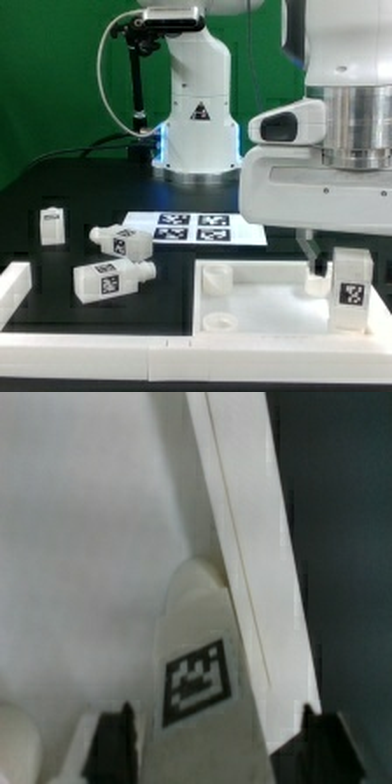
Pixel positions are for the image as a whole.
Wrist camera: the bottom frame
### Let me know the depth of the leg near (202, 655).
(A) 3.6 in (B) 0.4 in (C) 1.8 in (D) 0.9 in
A

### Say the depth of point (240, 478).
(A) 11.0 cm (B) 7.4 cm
A

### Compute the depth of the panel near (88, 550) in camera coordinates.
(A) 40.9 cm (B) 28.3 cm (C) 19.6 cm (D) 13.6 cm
D

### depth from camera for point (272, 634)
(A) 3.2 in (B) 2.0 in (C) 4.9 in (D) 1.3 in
C

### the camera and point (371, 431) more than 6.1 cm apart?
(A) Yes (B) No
A

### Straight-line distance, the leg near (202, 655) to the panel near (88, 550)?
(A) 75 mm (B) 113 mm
A

